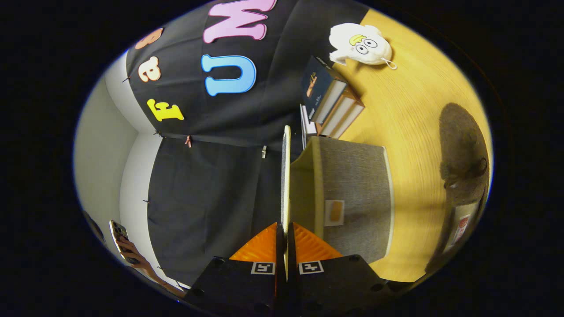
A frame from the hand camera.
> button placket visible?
No
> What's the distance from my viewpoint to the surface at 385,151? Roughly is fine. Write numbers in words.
Twenty-three centimetres
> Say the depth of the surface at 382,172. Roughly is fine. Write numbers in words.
Twenty-one centimetres
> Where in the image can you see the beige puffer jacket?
No beige puffer jacket visible
